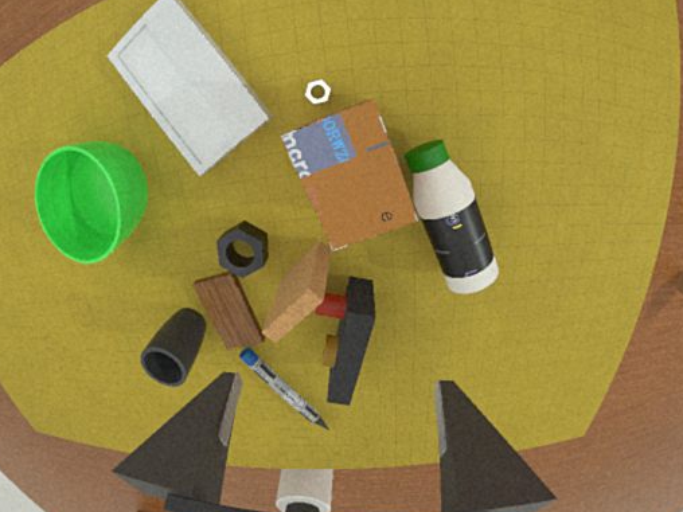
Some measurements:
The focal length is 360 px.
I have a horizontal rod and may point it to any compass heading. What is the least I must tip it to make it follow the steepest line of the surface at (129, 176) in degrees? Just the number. 84
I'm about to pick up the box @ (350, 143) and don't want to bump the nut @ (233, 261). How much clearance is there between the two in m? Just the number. 0.062
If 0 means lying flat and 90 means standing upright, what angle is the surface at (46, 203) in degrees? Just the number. 88
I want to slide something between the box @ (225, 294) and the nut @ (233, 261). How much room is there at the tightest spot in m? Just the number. 0.009
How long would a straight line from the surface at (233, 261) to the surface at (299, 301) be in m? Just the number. 0.093
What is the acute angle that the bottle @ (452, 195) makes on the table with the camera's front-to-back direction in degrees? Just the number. 31
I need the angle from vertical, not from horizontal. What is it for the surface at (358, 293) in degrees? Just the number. 0
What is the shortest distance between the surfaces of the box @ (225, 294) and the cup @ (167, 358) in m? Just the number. 0.011
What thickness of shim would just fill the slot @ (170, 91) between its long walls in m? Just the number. 0.036
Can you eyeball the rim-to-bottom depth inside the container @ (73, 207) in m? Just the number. 0.045
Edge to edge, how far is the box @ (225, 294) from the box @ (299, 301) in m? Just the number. 0.040
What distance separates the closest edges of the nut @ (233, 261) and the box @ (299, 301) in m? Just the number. 0.021
